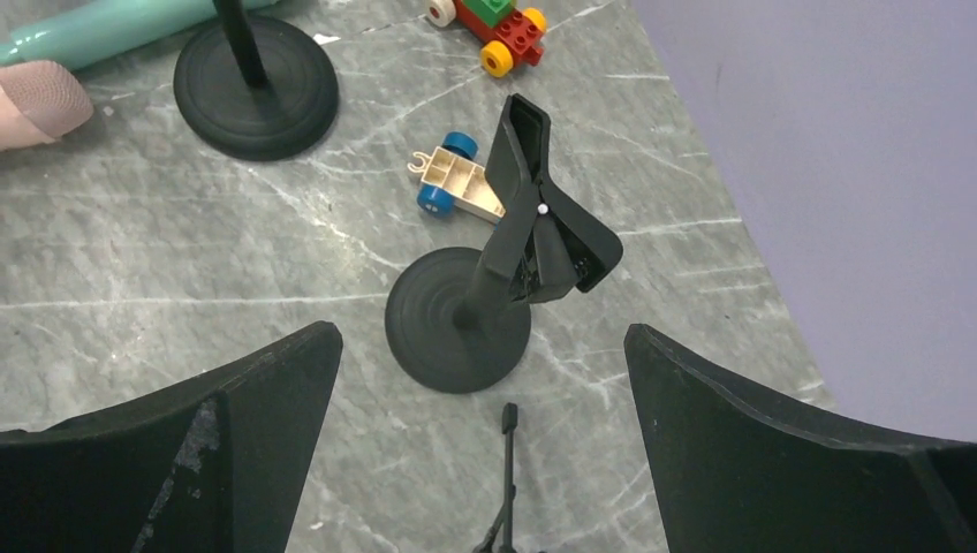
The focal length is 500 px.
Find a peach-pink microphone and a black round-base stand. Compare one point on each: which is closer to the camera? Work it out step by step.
Peach-pink microphone: pixel (45, 104), depth ≈ 31.3 cm
Black round-base stand: pixel (453, 357), depth ≈ 36.3 cm
Depths: 31.3 < 36.3
Closer: peach-pink microphone
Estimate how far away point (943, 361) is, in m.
0.346
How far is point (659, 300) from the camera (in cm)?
42.4
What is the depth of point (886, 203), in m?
0.340
